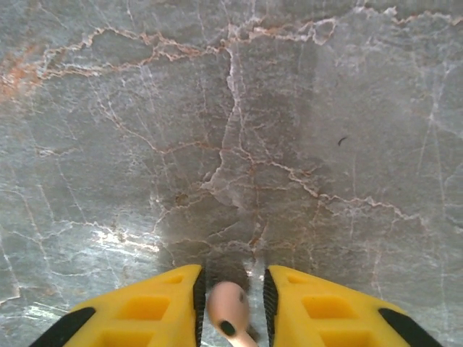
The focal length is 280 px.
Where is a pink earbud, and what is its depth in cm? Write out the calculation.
Pixel: (227, 303)
Opposite edges: (210, 320), (248, 312)
Span in pixels = √((248 - 210)² + (320 - 312)²) = 39 px
Actual span ≈ 1.2 cm
Depth = focal length · actual span / span in pixels = 280 · 1.2 / 39 = 8.6 cm
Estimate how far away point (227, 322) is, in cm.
8.5
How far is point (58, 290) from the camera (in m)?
0.10
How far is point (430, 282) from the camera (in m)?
0.09
